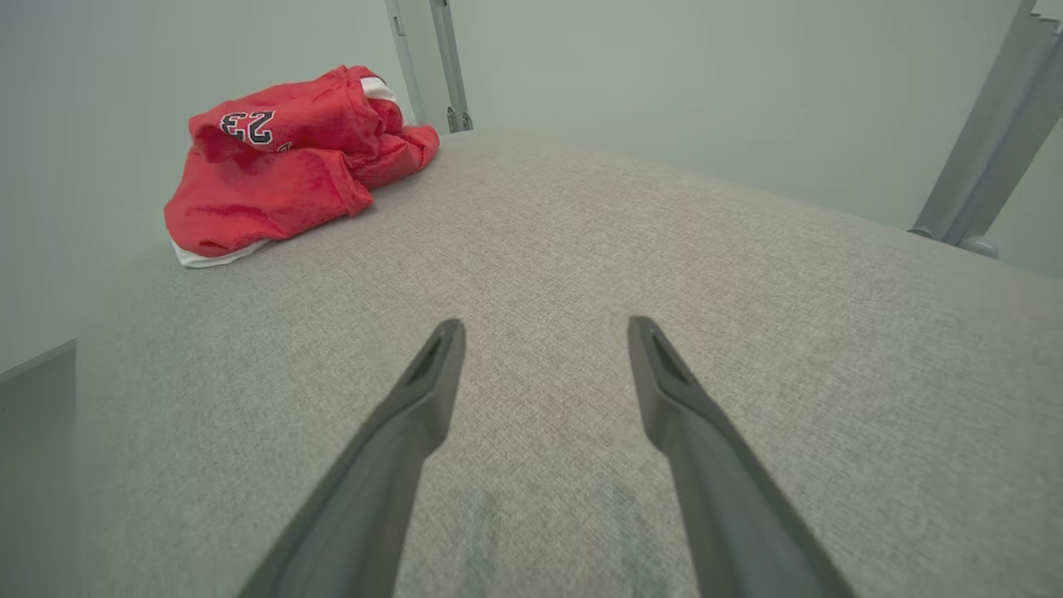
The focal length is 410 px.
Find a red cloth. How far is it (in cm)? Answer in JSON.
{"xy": [304, 144], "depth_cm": 31.8}
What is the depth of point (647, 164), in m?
0.40
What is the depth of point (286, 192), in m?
0.32
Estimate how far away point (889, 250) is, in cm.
24.7
